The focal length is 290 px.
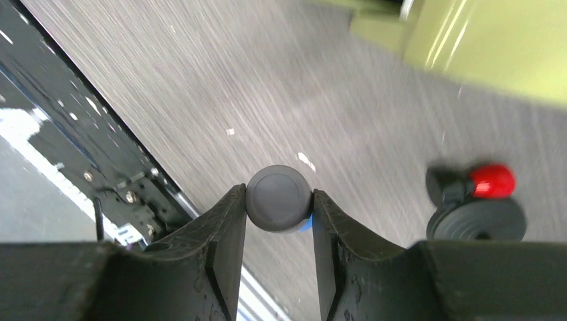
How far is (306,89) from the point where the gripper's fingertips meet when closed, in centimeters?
16.5

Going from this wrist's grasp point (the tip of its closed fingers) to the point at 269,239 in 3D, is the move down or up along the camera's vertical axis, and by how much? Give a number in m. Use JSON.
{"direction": "down", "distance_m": 0.087}

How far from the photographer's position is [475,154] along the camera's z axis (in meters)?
0.310

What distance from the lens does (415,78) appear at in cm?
27.6

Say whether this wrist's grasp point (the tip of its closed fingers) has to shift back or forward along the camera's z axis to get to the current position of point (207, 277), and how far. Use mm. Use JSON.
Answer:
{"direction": "back", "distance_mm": 81}

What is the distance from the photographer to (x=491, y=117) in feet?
0.953

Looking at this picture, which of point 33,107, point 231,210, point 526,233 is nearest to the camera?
point 231,210

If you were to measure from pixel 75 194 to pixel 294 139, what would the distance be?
28.5 centimetres

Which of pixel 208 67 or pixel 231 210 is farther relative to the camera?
pixel 208 67

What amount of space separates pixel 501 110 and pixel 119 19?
1.243ft

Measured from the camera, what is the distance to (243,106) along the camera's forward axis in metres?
0.298

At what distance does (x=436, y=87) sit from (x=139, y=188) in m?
0.341

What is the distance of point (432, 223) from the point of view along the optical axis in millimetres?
349

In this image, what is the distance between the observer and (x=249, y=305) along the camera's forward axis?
0.446 meters

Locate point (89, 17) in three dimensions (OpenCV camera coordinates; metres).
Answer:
(-0.180, -0.133, 0.264)

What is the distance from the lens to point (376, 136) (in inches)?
12.06

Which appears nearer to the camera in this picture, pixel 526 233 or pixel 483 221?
pixel 483 221

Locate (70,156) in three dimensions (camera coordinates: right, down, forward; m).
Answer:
(-0.249, -0.005, 0.332)

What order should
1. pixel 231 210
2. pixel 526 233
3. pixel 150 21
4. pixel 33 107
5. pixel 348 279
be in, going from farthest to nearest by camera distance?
pixel 526 233
pixel 33 107
pixel 150 21
pixel 231 210
pixel 348 279

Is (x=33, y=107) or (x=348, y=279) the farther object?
(x=33, y=107)

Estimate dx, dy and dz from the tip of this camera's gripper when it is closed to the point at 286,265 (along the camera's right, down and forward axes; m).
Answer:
(0.005, 0.129, 0.253)

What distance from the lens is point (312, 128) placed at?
12.04 inches

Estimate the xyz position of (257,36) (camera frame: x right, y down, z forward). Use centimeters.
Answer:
(-2.6, -11.5, 26.5)

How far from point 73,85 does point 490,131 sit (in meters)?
0.433

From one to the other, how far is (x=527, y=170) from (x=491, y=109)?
0.305 ft

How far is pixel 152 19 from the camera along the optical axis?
10.32 inches

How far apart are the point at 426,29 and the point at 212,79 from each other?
225 mm
